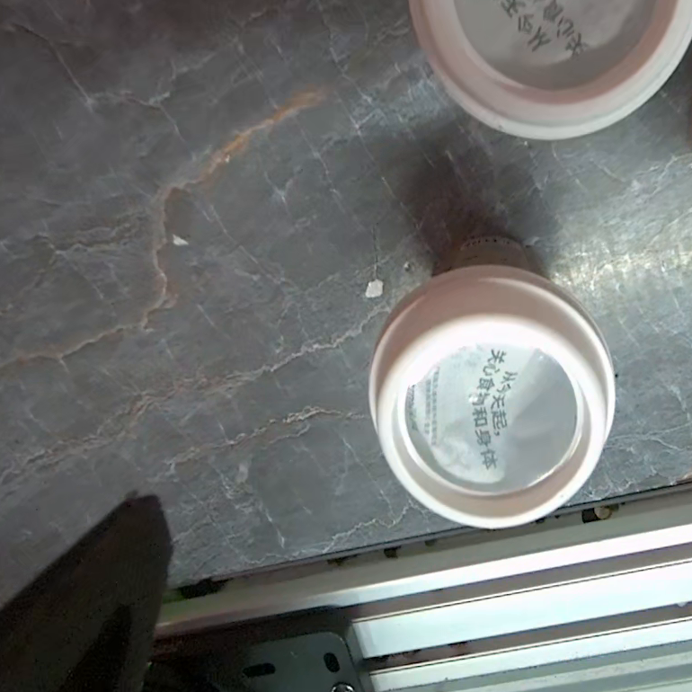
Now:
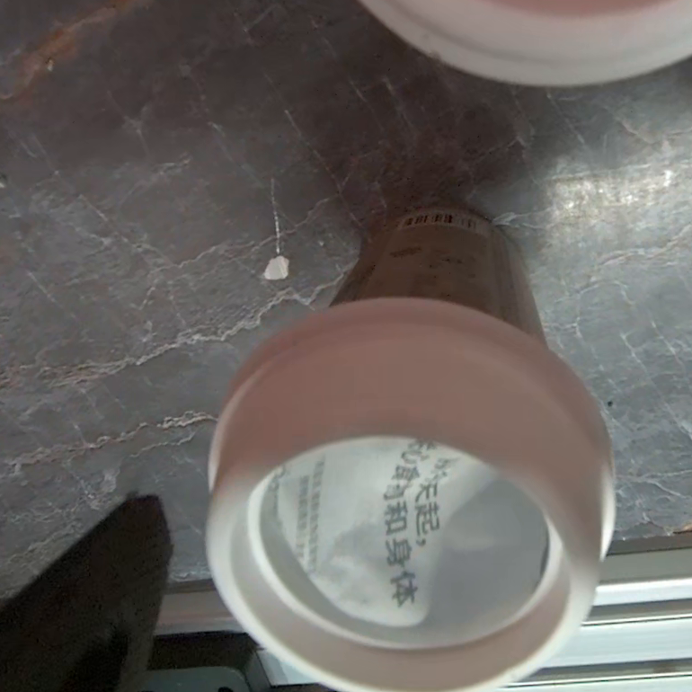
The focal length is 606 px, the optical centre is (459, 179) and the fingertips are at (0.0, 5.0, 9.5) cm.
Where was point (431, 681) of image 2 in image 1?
[510, 511]
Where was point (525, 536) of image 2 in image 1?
[562, 418]
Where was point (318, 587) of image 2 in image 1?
[436, 456]
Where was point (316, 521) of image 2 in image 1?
[435, 411]
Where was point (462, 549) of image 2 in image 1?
[522, 437]
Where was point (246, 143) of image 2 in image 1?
[355, 201]
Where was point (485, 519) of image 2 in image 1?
[535, 417]
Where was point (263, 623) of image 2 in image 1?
[412, 477]
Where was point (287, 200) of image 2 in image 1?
[382, 239]
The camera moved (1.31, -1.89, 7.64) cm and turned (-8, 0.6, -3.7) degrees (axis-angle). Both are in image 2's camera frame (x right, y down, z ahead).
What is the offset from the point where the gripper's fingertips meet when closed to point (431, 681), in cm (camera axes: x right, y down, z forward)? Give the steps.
Match in image 1: (510, 511)
Lens distortion: small
Corrected for the turn = (510, 511) rotated by (8, -0.6, 3.7) degrees = (483, 410)
Parallax in y = 410 - 681 = -271 px
Pixels from centre = 410 - 179 = 231 px
Depth = (focal length * move down - pixels from centre * move ahead) / parallax = (606 * (-1.89) - 231 * 7.64) / (-271) = (-1145.34 - 1764.84) / (-271) = -2910.18 / (-271) = 10.7 cm
Right of the camera ~ -0.5 cm
Down from the camera ~ 8.3 cm
Offset = (right, down, depth) - fingertips = (-0.5, 8.3, 10.7) - (0.0, 5.0, 9.5) = (-0.5, 3.3, 1.2) cm
Between the fingers? no
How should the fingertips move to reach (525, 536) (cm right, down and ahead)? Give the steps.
Match in image 1: (562, 418)
Lens distortion: small
Corrected for the turn = (562, 418) rotated by (8, -0.6, 3.7) degrees = (539, 330)
Parallax in y = 330 - 536 = -206 px
Pixels from centre = 330 - 179 = 151 px
Depth = (focal length * move down - pixels from centre * move ahead) / parallax = (606 * (-1.89) - 151 * 7.64) / (-206) = (-1145.34 - 1153.64) / (-206) = -2298.98 / (-206) = 11.2 cm
Right of the camera ~ 1.2 cm
Down from the camera ~ 6.2 cm
Offset = (right, down, depth) - fingertips = (1.2, 6.2, 11.2) - (0.0, 5.0, 9.5) = (1.2, 1.2, 1.7) cm
Between the fingers? maybe
